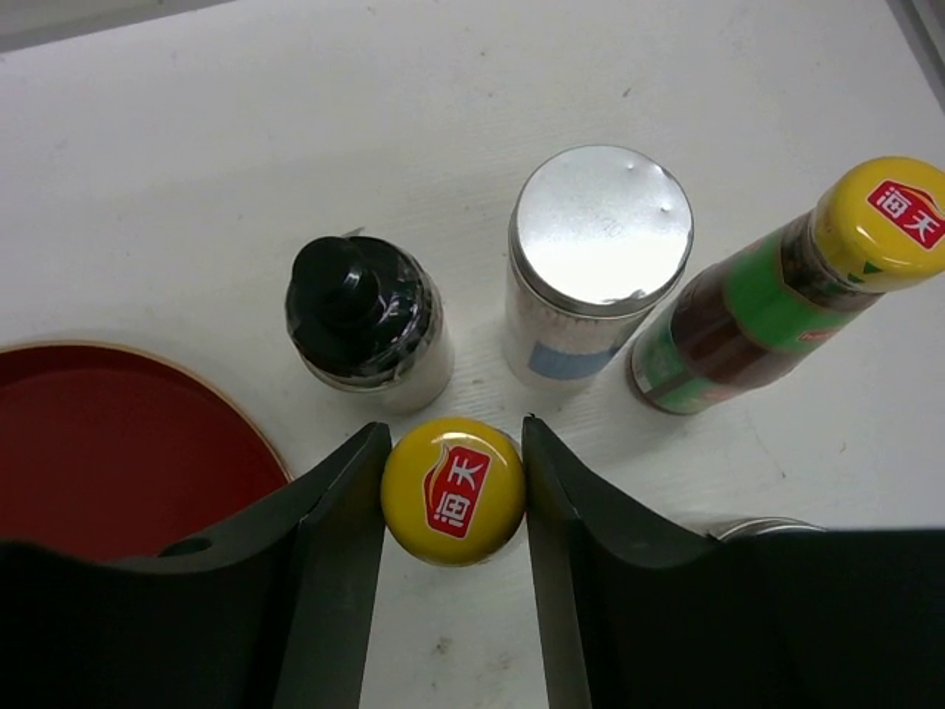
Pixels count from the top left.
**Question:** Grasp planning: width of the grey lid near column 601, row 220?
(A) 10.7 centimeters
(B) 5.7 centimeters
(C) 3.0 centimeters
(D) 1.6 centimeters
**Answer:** B

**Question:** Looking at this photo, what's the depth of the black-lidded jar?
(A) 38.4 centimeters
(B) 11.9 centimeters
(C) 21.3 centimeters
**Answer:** C

